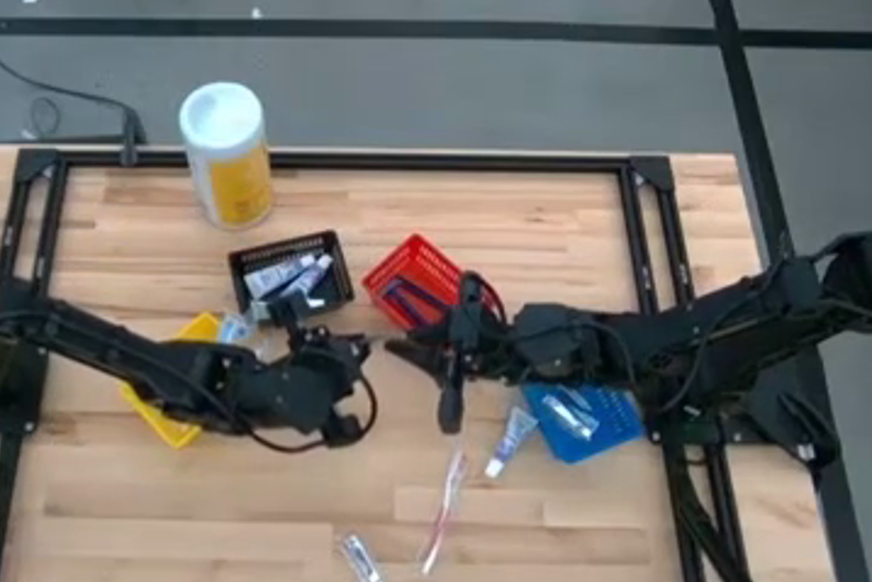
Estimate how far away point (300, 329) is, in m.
0.870
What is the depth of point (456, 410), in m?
0.810
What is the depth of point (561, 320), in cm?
75.4
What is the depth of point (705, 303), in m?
0.747
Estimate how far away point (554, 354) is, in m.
0.740
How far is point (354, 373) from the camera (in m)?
0.805
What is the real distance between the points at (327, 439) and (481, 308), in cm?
22.8
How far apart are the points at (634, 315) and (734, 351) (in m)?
0.163
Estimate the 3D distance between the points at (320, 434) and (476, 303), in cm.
23.3
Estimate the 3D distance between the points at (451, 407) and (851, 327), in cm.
37.1
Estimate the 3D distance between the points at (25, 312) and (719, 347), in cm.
74.4
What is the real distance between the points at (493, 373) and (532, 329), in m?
0.103
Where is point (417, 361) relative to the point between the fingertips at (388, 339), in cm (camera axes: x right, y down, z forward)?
3.2, 2.4, -1.3
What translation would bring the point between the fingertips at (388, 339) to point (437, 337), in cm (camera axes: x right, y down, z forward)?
5.4, -0.4, -1.5
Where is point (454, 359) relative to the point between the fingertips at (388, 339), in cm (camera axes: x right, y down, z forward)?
7.0, 1.9, -3.5
